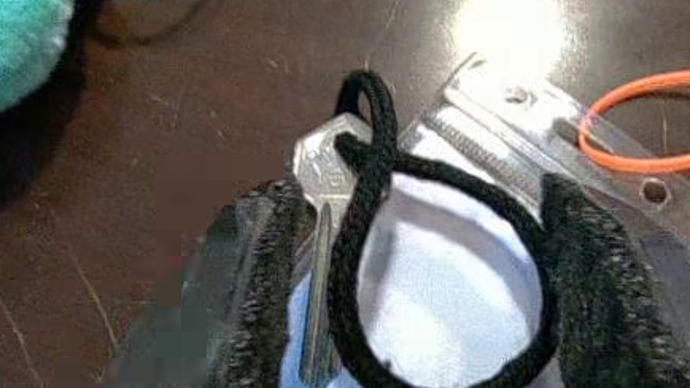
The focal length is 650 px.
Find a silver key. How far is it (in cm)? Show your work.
Position in the image: (321, 172)
Edges: (300, 378), (335, 118)
Span in pixels = sqrt((335 - 300)^2 + (378 - 118)^2) = 262 px
Real span ≈ 5.9 cm
Depth = focal length * real span / span in pixels = 650 * 5.9 / 262 = 14.6 cm
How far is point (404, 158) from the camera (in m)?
0.143
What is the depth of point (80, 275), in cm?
14.5
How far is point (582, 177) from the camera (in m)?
0.144
